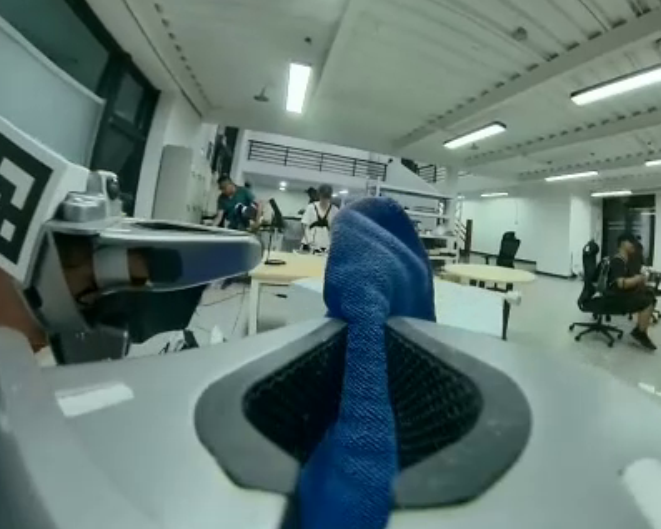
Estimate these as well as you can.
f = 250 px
Q: is the point at <518, 105> more distant from the lens than the point at <177, 120>
Write 1 for yes and 0 for no.
A: 0
Q: Relative to the point at <288, 5>, how far back does the point at <422, 122> sit?
A: Behind the point at <288, 5>, at a greater camera distance, sits the point at <422, 122>, by 1.93 m.
Q: Does the point at <293, 97> sit beyond the 1 m mark from the camera? Write 1 for yes and 0 for no.
A: 1
Q: What's the distance from my viewpoint to the point at <190, 213>?
A: In this image, the depth of the point at <190, 213> is roughly 3.17 m.
Q: Camera distance of the point at <240, 95>?
A: The photo places the point at <240, 95> at a depth of 3.09 m.
Q: Checking: how far is the point at <422, 122> from the point at <190, 213>?
A: The distance of the point at <422, 122> from the point at <190, 213> is about 3.62 m.
